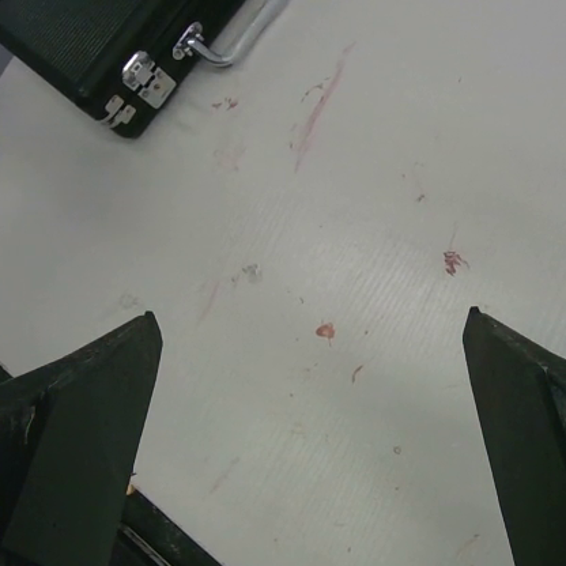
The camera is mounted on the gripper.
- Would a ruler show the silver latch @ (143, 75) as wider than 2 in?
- No.
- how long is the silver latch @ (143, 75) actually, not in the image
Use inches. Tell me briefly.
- around 1.6 in
